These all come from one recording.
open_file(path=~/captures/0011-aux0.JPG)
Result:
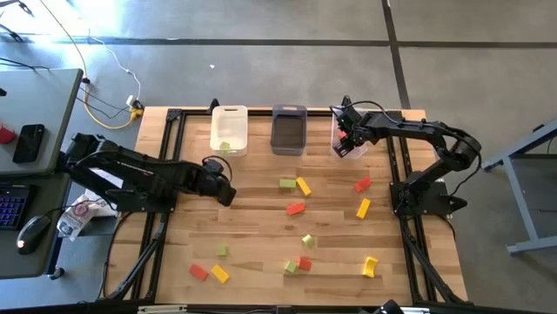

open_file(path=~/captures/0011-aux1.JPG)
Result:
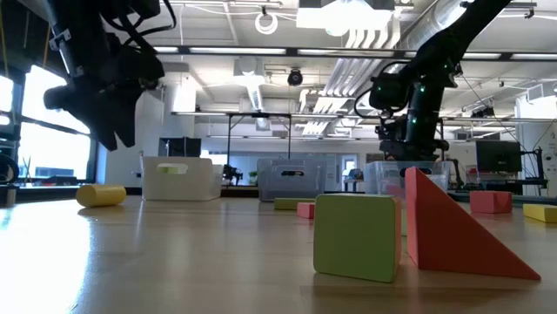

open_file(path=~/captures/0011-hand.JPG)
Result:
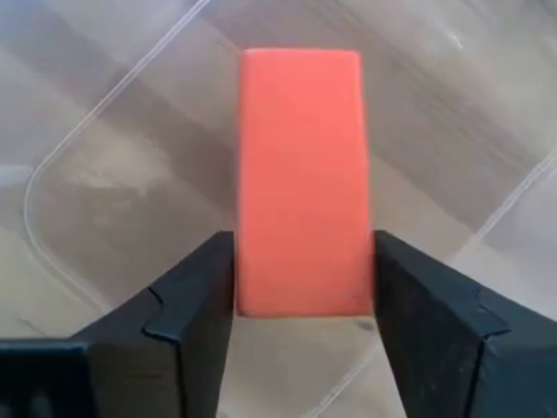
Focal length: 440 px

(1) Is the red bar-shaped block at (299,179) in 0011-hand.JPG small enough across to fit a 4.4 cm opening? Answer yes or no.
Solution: Yes.
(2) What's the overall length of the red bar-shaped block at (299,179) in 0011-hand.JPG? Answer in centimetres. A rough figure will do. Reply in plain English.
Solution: Approximately 6 cm.
